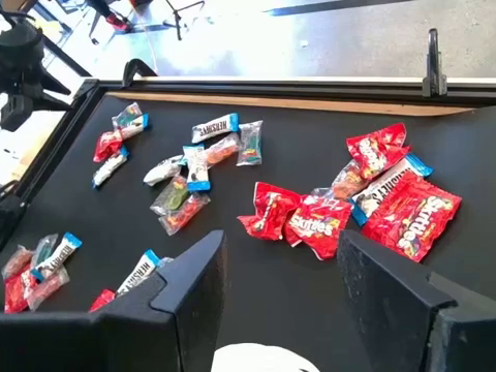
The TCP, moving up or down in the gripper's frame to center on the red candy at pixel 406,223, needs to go 9 centimeters down.
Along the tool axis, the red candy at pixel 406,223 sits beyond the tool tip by 20 centimeters.
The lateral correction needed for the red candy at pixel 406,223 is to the right.
